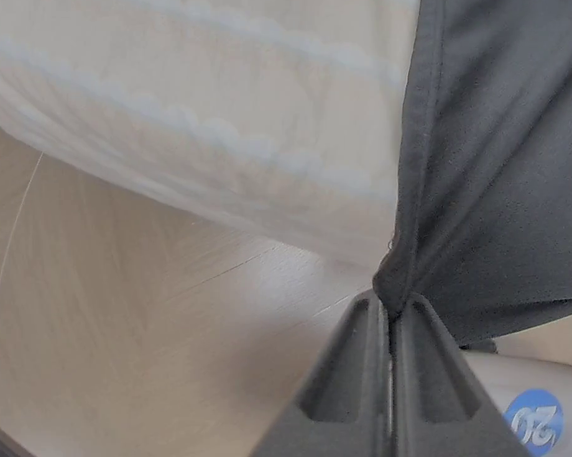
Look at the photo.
Operator: How far back from the lens is the spot at pixel (180,149)? Tell me briefly.
Robot: I'd estimate 217 mm.
Operator: what depth is the spot at pixel (198,267) at
Tell me briefly.
Robot: About 621 mm.
Operator: What distance is the spot at pixel (150,382) from the camera at? Tell me briefly.
Robot: The depth is 618 mm.
Operator: what's the real distance the spot at pixel (274,357) to the spot at pixel (180,149)
Tell me briefly.
Robot: That's roughly 482 mm.
